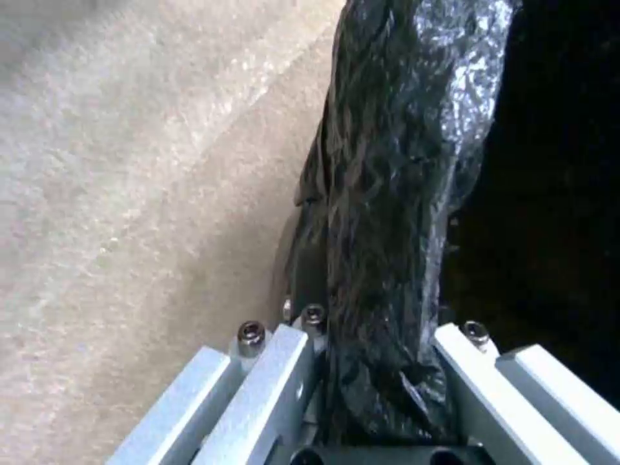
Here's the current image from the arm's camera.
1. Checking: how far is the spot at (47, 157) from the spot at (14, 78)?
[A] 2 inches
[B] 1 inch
[A] 2 inches
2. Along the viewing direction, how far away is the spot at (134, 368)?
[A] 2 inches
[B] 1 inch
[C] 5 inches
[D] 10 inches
[D] 10 inches
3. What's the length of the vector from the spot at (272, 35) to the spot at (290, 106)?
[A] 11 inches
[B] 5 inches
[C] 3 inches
[C] 3 inches
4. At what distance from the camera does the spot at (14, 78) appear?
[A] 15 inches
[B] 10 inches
[B] 10 inches
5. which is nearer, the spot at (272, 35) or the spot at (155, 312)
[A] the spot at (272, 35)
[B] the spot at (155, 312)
[B] the spot at (155, 312)
